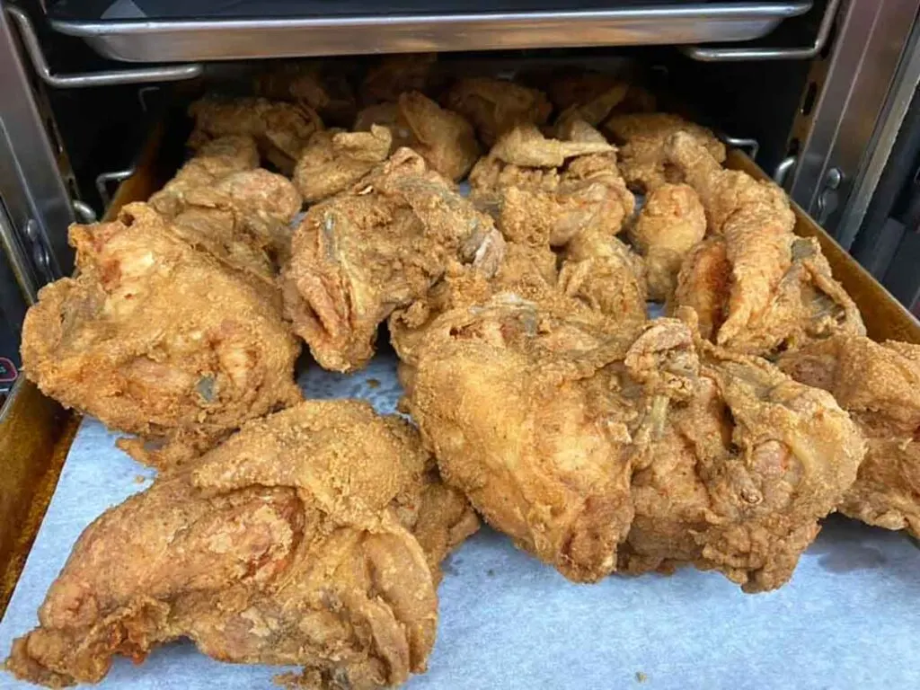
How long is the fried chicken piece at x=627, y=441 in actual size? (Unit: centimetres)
Approximately 18.0 centimetres.

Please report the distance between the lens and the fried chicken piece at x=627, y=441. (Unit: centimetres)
It's 48.5 centimetres away.

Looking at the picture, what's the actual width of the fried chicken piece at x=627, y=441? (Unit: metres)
It's about 0.111 metres across.

